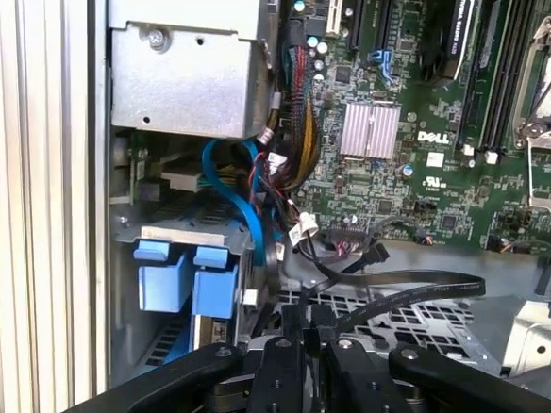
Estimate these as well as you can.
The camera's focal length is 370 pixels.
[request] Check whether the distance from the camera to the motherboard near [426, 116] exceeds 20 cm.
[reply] Yep
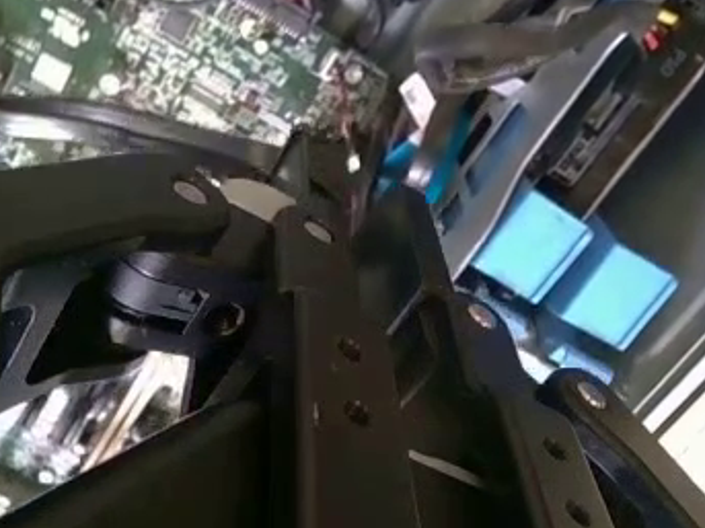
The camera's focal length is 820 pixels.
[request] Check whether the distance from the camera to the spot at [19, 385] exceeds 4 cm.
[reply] Yep
